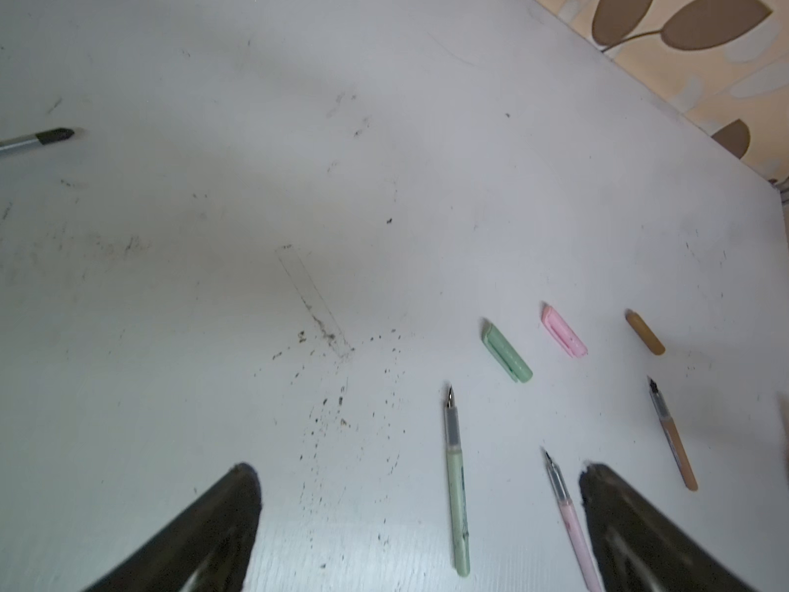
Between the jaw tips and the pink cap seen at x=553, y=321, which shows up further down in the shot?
the jaw tips
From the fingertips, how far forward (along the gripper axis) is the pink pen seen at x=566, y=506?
11.9cm
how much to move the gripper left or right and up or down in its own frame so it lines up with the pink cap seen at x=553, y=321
12.9cm right; 7.6cm down
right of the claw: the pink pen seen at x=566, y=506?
yes
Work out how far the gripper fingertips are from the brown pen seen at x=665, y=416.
38.9cm
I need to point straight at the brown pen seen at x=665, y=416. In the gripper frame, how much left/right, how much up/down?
27.2cm right; 18.7cm down
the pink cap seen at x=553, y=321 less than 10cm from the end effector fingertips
no
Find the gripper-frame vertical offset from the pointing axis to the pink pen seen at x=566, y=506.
19.9cm down
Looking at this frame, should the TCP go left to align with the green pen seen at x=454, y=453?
no
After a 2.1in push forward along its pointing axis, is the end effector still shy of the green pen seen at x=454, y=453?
yes
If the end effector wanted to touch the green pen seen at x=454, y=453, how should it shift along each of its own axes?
2.7cm right; 12.6cm down; 11.3cm forward
